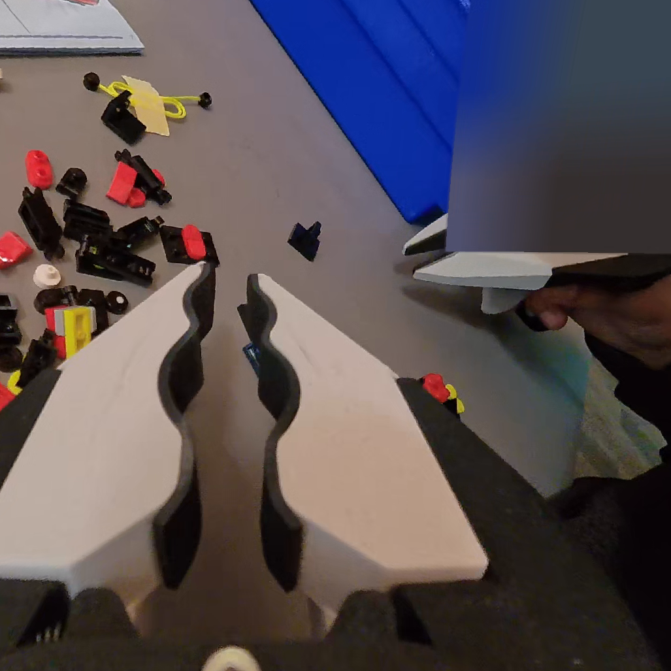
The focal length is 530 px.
measured depth of the point at column 27, row 246:
15 centimeters
camera distance difference the point at column 253, row 91 vs the point at column 42, row 669:
26 centimeters
more distant of the point at column 68, row 220 / the grey table at column 292, row 138:
The grey table at column 292, row 138
greater camera distance (the point at column 400, row 178, the point at column 119, row 188):
The point at column 400, row 178
distance from the grey table at column 292, row 138 to the point at column 27, row 246:
20 centimeters
spatial distance the point at column 68, row 220 to the point at column 189, row 34:
18 centimeters
